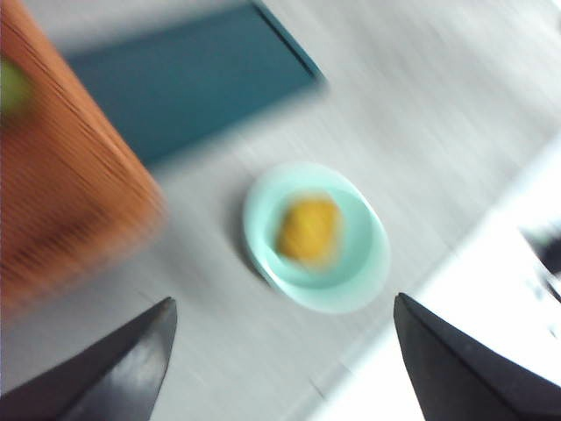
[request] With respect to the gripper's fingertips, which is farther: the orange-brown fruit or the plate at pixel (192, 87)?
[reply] plate
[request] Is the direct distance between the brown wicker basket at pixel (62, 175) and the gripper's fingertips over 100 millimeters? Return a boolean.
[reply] True
